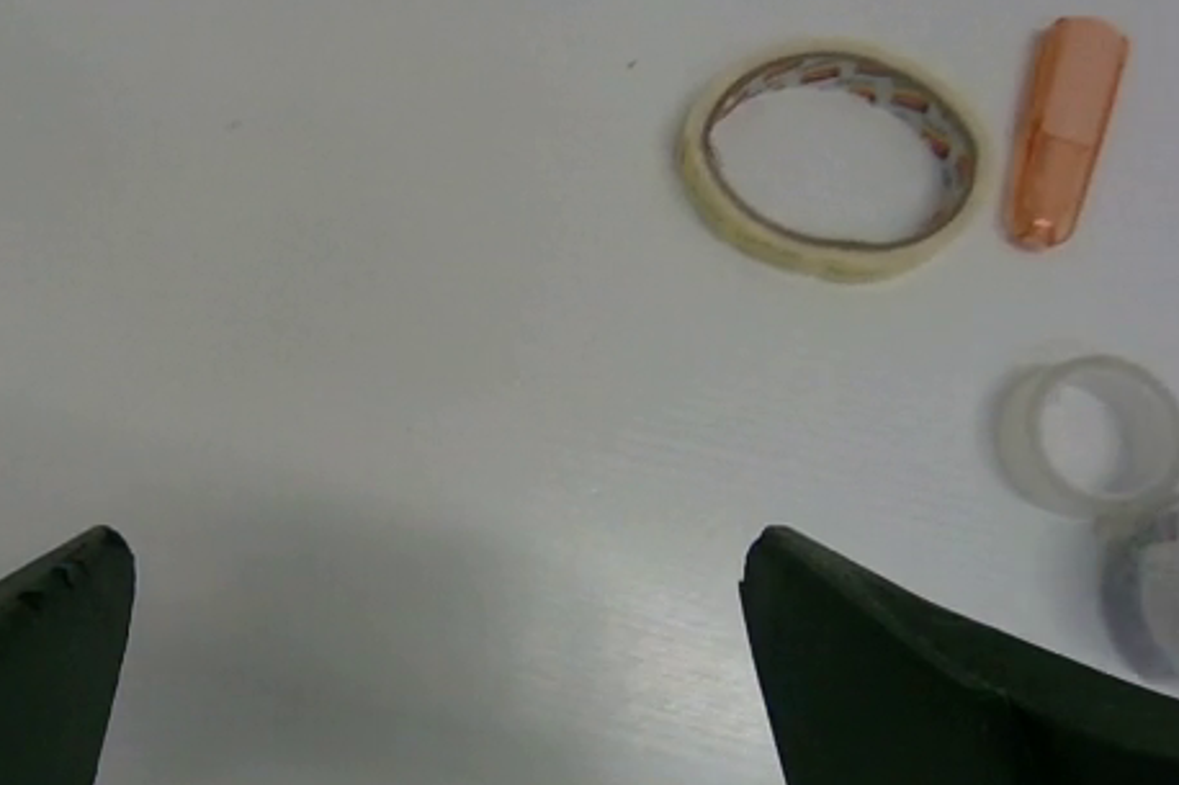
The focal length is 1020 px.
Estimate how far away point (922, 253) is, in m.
0.332
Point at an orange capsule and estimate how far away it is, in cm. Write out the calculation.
Pixel: (1064, 117)
Edge pixels: (1023, 123), (1100, 144)
Size in the image = sqrt((1100 - 1023)^2 + (144 - 123)^2) = 80 px
Actual size: about 2.6 cm
Depth = focal length * actual size / size in the image = 1020 * 2.6 / 80 = 33.1 cm
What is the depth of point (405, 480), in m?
0.331
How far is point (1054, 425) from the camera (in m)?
0.327
